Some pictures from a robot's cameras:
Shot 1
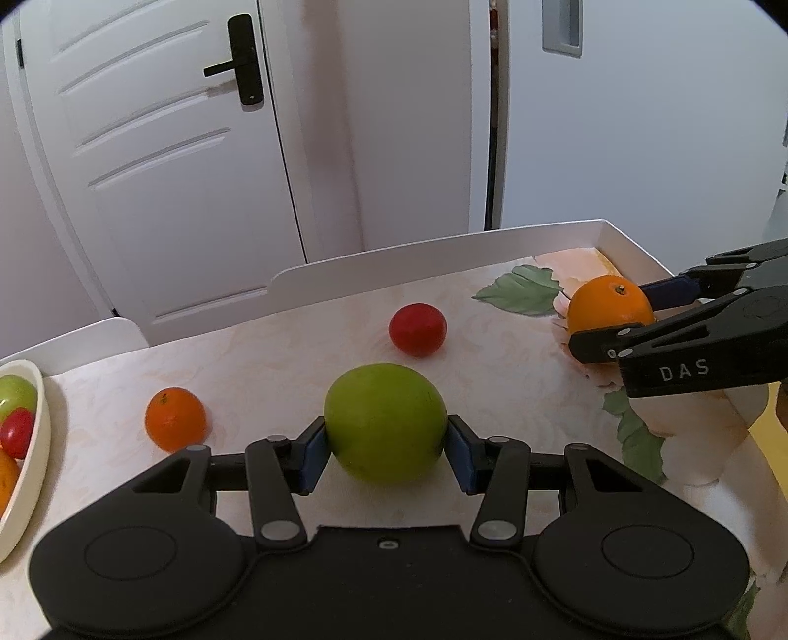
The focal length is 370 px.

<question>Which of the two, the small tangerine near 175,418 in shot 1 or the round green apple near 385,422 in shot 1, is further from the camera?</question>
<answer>small tangerine</answer>
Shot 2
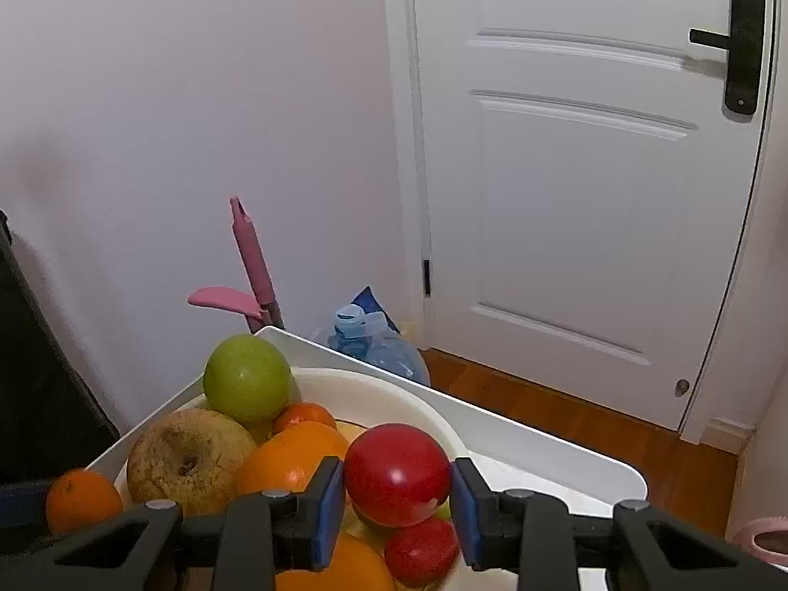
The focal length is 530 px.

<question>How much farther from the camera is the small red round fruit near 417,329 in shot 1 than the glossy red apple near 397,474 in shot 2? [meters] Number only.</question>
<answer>0.076</answer>
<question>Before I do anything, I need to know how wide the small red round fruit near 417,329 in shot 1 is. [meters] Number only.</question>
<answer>0.034</answer>
